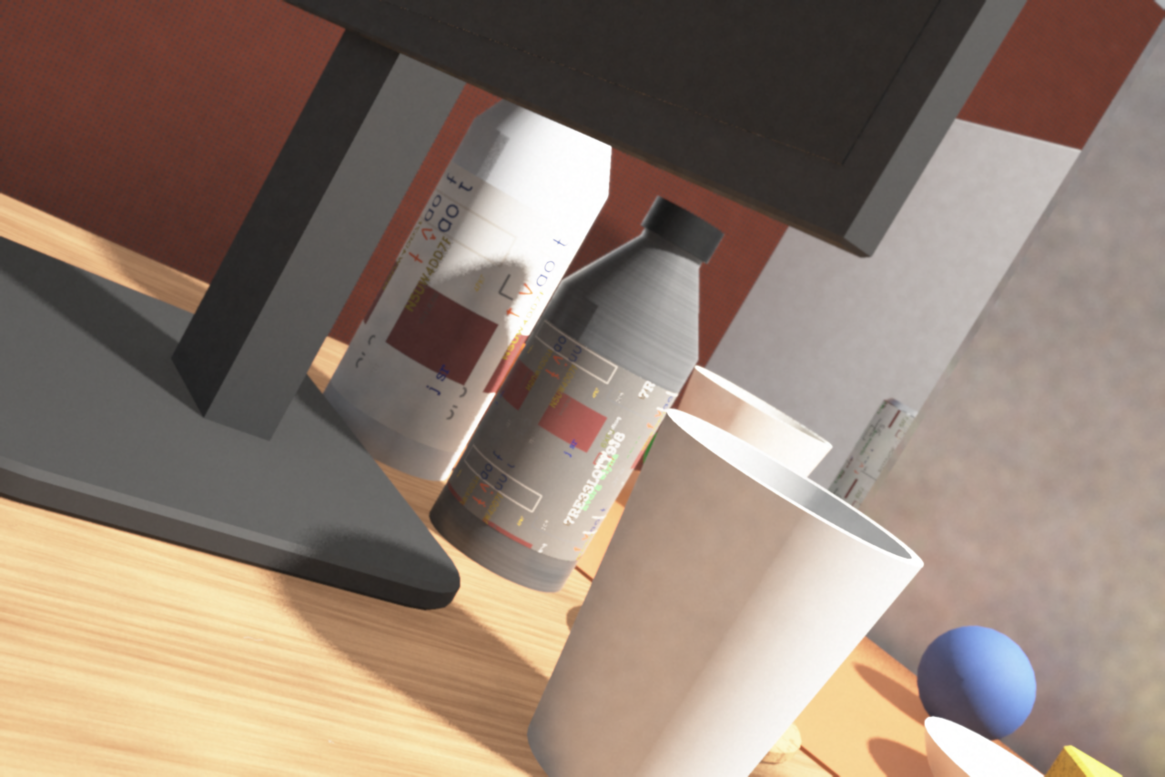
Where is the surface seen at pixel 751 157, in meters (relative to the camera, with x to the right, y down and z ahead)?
(0.031, -0.043, 0.212)

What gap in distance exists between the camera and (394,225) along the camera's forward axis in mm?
3356

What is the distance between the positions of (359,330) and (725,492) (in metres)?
0.266

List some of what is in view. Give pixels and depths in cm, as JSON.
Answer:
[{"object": "ball", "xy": [977, 681], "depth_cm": 55.4}]

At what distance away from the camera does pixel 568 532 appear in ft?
1.434

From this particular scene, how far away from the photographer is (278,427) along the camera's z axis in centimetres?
42.2

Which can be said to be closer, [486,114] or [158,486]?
[158,486]

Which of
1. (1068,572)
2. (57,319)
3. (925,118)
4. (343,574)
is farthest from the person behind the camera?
(1068,572)

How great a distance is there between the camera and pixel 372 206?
0.385m

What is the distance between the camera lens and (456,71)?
1.030ft

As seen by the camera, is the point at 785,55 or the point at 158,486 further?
the point at 158,486

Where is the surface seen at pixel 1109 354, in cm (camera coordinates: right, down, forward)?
(29.8, -1.9, 64.9)

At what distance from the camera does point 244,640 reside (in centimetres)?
28.2

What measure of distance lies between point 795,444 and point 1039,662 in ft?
0.584

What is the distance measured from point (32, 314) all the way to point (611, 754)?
0.812 feet

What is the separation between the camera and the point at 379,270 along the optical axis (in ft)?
11.097

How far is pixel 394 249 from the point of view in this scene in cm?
337.8

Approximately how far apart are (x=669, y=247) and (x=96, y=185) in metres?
3.012
